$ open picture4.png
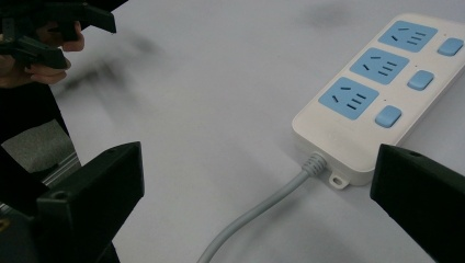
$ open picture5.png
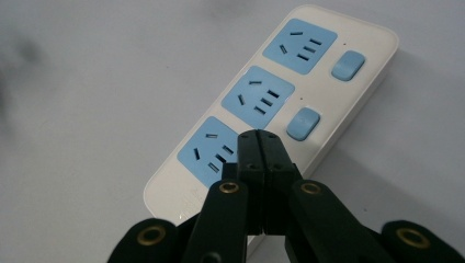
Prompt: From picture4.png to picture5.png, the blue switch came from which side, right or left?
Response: right

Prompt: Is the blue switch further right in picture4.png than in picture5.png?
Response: yes

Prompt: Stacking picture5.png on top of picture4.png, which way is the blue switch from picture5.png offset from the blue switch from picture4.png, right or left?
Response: left

